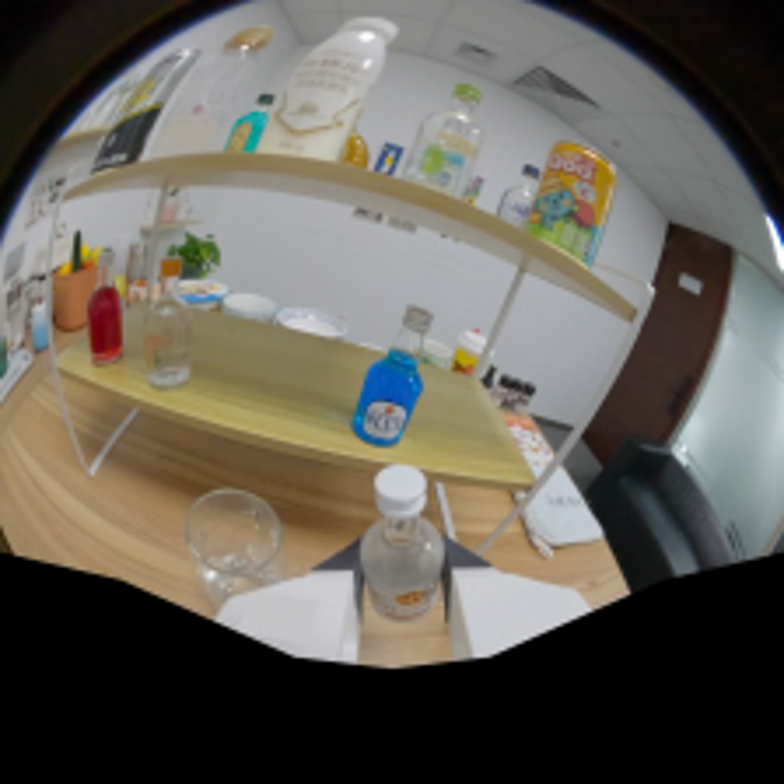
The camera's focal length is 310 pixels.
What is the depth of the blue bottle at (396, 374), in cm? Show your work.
Actual size ≈ 9.9 cm
Endpoints: (373, 444), (419, 308)
Size in the image = √((419 - 373)² + (444 - 308)²) = 144 px
Depth = focal length · actual size / size in the image = 310 · 9.9 / 144 = 21.3 cm
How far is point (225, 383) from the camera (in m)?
0.22
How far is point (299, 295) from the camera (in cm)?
189.5
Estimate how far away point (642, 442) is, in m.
1.37
